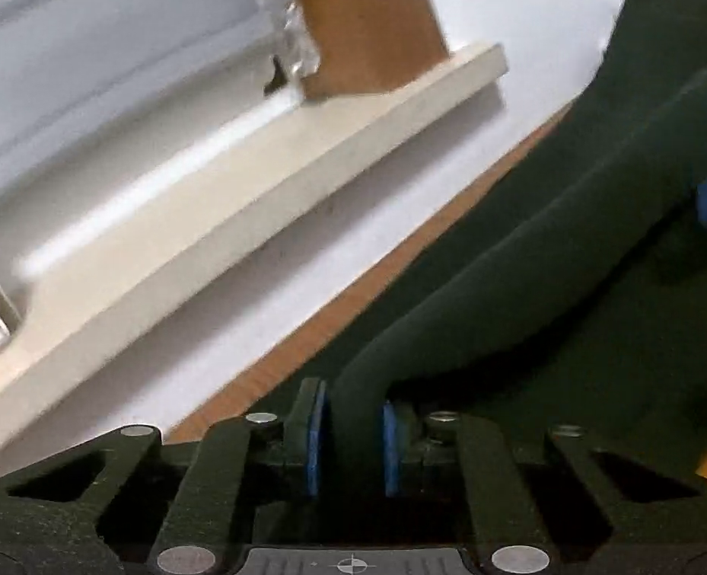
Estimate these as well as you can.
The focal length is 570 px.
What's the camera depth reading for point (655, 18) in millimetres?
Approximately 573 mm
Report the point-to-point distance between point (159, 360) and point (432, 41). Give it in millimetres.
Approximately 320 mm
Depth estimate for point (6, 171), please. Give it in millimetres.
Approximately 317 mm
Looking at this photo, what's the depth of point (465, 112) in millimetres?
Approximately 489 mm
